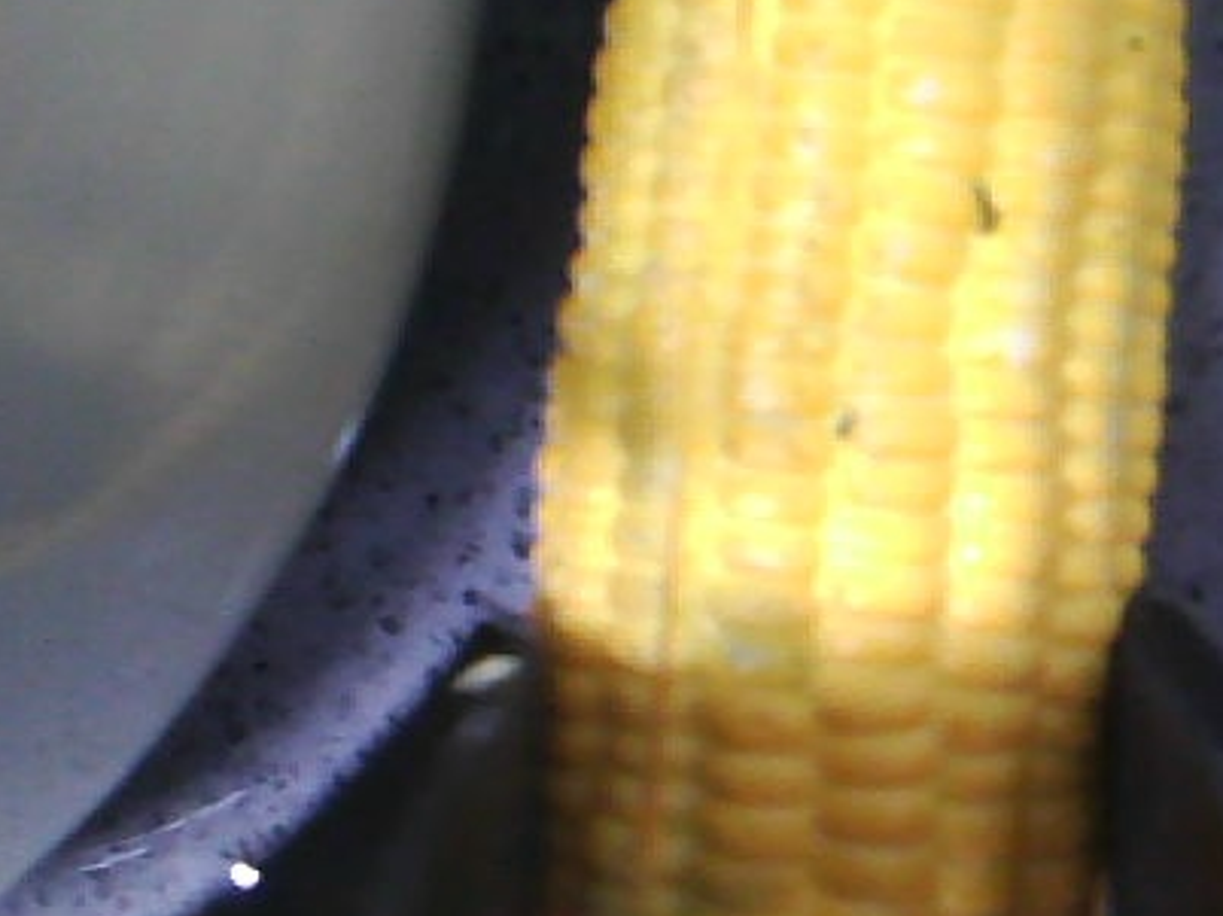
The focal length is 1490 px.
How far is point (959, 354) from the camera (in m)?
0.098
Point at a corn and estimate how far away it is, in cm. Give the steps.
Location: (865, 226)
Endpoints: (561, 322), (1164, 373)
Size in pixels = sqrt((1164 - 561)**2 + (373 - 322)**2) = 605 px
True size ~ 4.3 cm
Distance = focal length * true size / size in pixels = 1490 * 4.3 / 605 = 10.6 cm
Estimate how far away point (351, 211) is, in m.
0.115
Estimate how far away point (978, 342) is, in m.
0.098
